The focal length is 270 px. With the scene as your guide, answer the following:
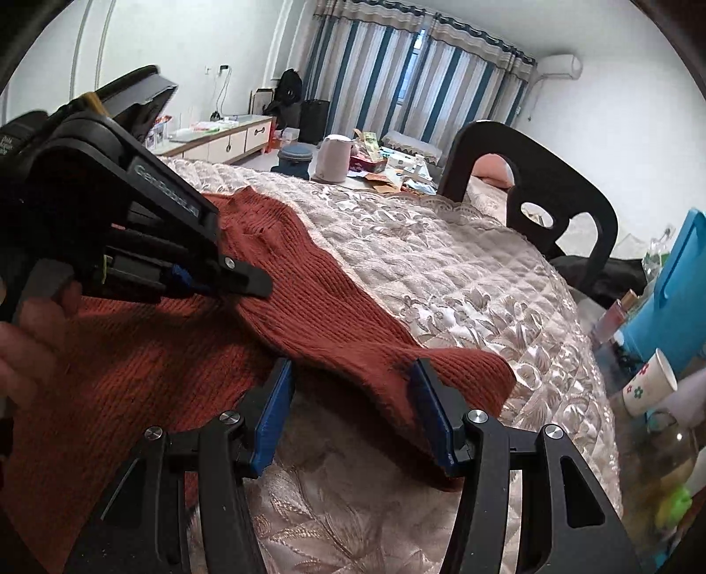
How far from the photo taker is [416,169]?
4.797ft

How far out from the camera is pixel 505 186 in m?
2.508

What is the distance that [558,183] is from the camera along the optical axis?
327 millimetres

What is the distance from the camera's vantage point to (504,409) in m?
0.156

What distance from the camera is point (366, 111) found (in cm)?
328.1

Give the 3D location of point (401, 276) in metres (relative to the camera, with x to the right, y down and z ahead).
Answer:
(0.044, -0.017, 0.232)

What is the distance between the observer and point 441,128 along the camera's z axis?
3326mm

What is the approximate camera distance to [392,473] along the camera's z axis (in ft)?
0.376

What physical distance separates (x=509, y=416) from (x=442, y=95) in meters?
4.221

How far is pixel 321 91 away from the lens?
9.841ft

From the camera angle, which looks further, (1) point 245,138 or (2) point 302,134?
(2) point 302,134

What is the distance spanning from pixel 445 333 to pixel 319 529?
0.517 feet

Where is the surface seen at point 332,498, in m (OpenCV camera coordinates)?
(-0.008, 0.094, 0.101)

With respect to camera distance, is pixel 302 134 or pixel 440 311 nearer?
pixel 440 311

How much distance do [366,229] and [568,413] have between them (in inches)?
10.02

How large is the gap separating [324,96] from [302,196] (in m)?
3.877

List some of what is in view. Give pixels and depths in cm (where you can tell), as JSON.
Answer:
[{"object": "sweater", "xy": [309, 287], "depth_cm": 17.2}, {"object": "flowered paper cup", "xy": [647, 384]}, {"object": "pale kettle", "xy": [336, 159], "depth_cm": 104.5}, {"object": "black chair", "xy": [530, 190], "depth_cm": 35.0}, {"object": "bedspread", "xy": [441, 265], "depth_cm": 26.5}]

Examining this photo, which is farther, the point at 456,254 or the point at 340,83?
the point at 340,83
